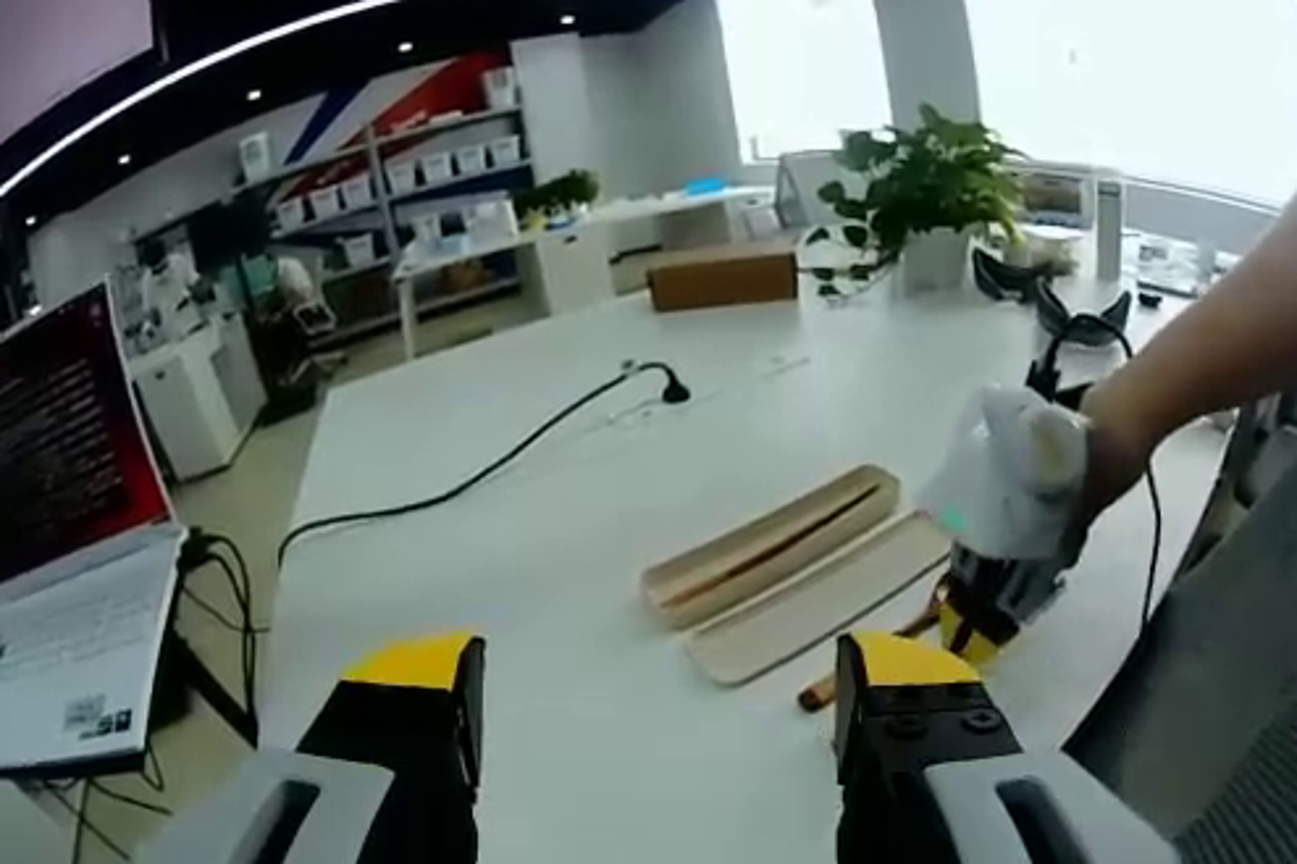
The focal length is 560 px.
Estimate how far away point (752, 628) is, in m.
0.368
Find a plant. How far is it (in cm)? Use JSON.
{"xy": [928, 179], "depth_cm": 95.0}
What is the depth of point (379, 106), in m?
4.752
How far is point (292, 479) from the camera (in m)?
2.439
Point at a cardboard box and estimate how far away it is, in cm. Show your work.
Location: (741, 271)
Edge pixels: (650, 282), (796, 269)
Apparent span = sqrt((796 - 650)**2 + (282 - 269)**2) = 147 px
Real span ~ 29.7 cm
Depth = focal length * real span / apparent span = 560 * 29.7 / 147 = 113.1 cm
